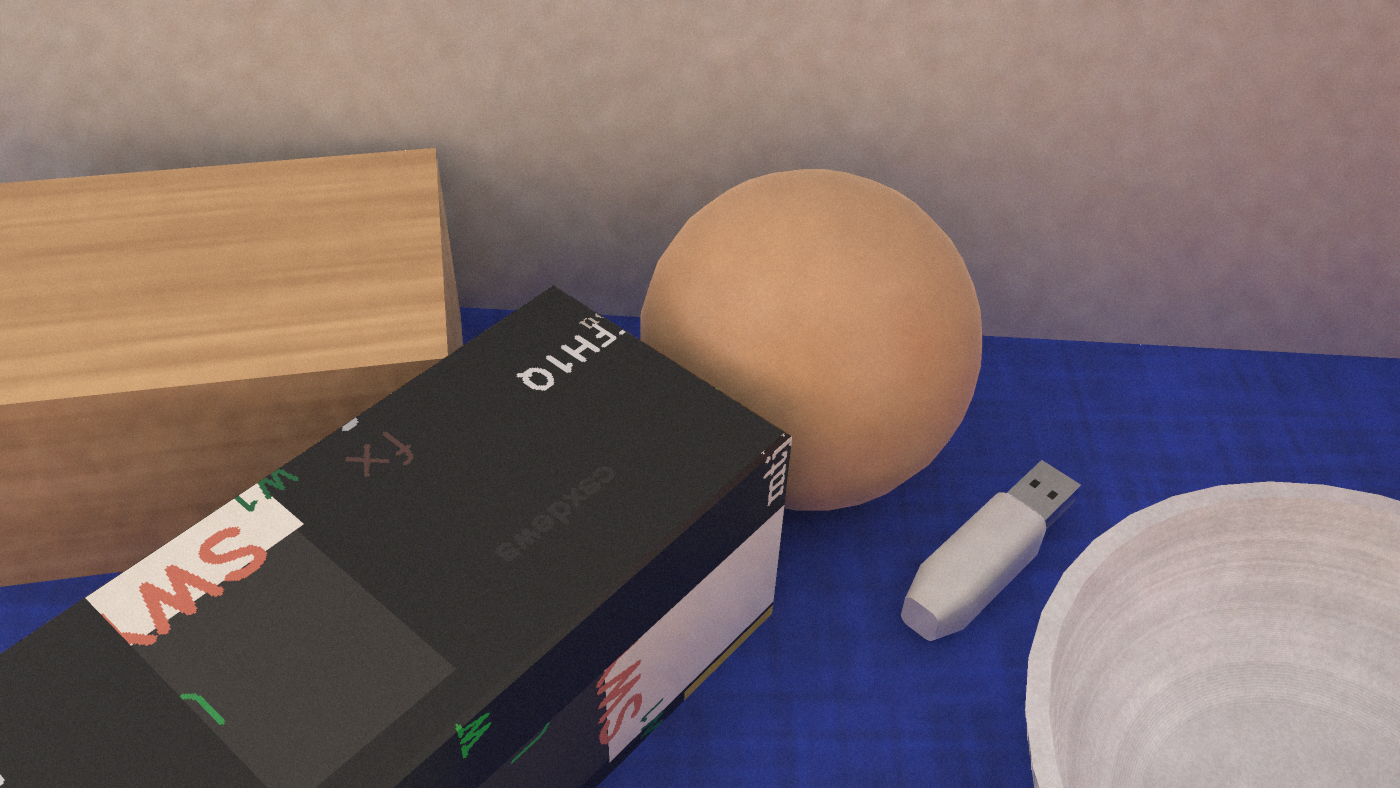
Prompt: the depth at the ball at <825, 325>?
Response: 182 mm

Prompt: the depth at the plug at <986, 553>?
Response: 202 mm

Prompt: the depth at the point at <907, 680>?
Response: 198 mm

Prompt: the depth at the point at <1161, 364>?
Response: 250 mm

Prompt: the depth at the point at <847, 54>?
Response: 211 mm

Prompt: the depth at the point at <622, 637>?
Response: 164 mm

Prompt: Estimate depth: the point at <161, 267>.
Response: 201 mm

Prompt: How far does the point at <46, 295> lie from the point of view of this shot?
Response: 196 mm

